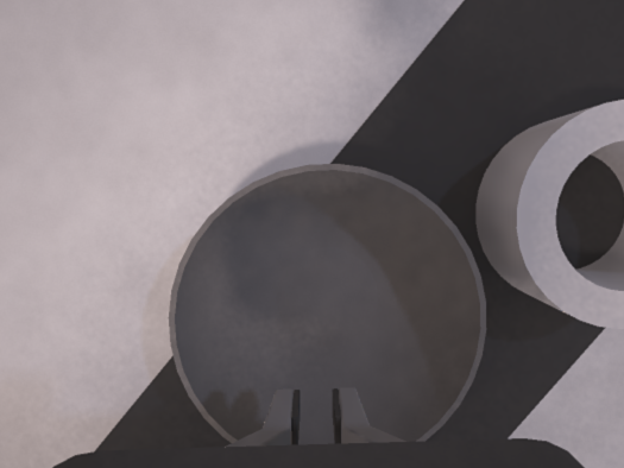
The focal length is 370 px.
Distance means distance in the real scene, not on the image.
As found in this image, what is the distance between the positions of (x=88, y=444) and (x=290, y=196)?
211 millimetres

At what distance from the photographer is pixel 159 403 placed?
24.4 centimetres

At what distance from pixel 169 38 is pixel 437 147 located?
0.18 meters

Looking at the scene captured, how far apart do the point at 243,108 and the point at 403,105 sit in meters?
0.10

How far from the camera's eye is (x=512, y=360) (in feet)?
0.77

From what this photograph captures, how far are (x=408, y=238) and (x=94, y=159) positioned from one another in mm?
196

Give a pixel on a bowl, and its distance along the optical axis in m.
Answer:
(328, 304), 0.229 m

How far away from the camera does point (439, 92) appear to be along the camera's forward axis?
21.6 centimetres

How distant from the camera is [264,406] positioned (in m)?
0.21

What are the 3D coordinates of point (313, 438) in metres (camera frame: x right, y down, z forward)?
(0.001, 0.113, 0.208)

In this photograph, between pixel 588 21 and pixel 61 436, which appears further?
pixel 61 436

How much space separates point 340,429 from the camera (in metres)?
0.12

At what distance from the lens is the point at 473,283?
18.2 cm

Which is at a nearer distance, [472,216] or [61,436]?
[472,216]

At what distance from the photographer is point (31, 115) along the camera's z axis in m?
0.23

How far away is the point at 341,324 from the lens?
0.23m

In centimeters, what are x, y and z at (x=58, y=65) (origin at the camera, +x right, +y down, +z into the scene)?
(-15.2, -10.2, 22.2)
